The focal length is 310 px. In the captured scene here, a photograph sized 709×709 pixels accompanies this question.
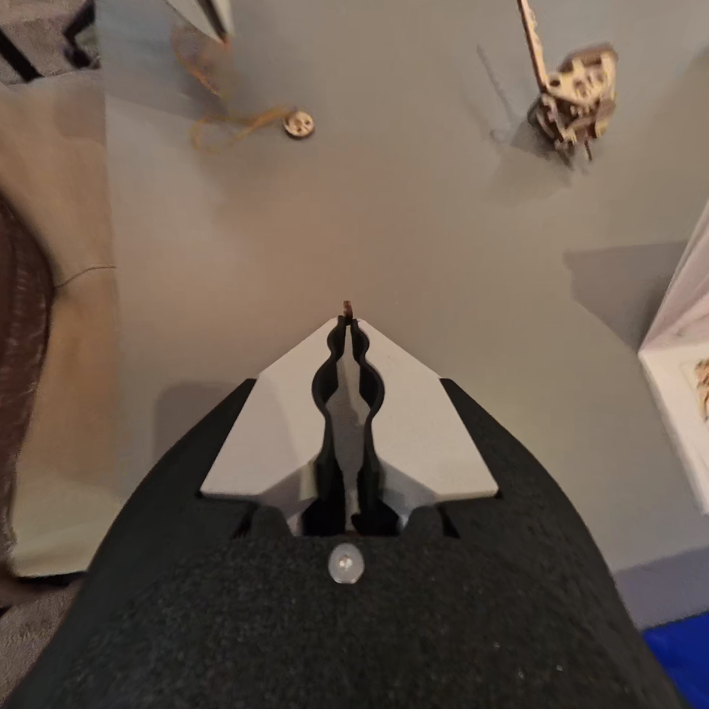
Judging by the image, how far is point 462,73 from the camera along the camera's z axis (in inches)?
9.50

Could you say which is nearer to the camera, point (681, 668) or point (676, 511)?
point (681, 668)

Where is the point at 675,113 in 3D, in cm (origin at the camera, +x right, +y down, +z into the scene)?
(24.4, -18.3, 23.4)

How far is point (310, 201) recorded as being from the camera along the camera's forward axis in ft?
0.69

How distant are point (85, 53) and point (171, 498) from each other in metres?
1.70

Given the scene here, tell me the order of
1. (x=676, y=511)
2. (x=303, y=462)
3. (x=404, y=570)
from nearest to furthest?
1. (x=404, y=570)
2. (x=303, y=462)
3. (x=676, y=511)

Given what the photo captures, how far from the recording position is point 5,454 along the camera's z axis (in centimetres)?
20.4

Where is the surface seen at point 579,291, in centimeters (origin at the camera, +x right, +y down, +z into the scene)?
(14.4, -4.0, 19.8)

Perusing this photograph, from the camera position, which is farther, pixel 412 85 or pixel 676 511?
pixel 412 85

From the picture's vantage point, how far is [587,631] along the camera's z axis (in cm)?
4.3

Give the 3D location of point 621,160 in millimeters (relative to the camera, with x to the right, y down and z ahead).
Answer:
(193, -140, 223)

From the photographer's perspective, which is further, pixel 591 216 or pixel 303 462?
pixel 591 216

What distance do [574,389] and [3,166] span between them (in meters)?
0.48

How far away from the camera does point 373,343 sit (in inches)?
4.45

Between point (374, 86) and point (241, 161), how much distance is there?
0.12 m

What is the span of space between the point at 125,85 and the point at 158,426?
263 millimetres

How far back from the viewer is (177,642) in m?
0.04

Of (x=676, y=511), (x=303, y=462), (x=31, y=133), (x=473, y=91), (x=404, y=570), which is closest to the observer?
(x=404, y=570)

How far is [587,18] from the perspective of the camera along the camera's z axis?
0.26 m

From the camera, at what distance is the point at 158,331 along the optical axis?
0.611ft

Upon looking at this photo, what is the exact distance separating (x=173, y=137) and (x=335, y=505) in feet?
0.91

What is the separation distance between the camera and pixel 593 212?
0.697 ft

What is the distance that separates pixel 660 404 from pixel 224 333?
0.26m
